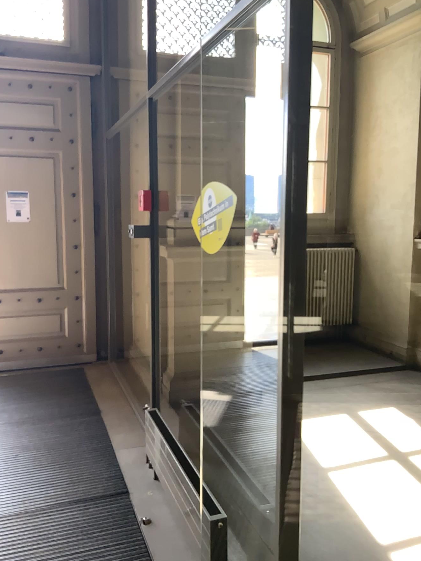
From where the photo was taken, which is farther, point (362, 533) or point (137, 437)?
point (137, 437)

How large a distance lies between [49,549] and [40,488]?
1.87 ft

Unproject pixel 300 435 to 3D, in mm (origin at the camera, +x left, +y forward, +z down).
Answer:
(-632, 3617, 1088)

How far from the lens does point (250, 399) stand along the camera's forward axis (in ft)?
14.1

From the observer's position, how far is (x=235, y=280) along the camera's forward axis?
4331mm

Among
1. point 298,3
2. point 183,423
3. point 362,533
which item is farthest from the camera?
point 183,423

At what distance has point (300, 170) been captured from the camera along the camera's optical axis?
5.13 ft

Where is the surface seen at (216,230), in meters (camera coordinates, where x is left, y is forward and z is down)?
(-0.03, 2.21, -0.22)

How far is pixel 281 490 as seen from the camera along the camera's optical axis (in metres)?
1.77

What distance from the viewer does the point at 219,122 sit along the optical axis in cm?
421

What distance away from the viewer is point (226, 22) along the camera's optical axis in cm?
191

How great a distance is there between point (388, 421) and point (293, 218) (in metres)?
2.91

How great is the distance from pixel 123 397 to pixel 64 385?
60cm

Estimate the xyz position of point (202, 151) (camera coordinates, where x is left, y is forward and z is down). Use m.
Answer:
(0.07, 4.21, -1.07)

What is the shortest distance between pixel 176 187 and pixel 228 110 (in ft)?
2.52

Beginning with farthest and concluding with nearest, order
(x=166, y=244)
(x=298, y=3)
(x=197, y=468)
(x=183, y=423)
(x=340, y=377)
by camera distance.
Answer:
(x=340, y=377) > (x=166, y=244) > (x=183, y=423) > (x=197, y=468) > (x=298, y=3)

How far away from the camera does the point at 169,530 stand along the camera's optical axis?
2.55 meters

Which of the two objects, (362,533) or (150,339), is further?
(150,339)

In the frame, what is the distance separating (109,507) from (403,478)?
1724mm

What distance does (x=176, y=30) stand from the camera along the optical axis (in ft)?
13.4

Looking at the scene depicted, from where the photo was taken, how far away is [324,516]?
8.83 ft

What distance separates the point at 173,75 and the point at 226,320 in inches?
88.3

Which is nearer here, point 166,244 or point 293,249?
point 293,249
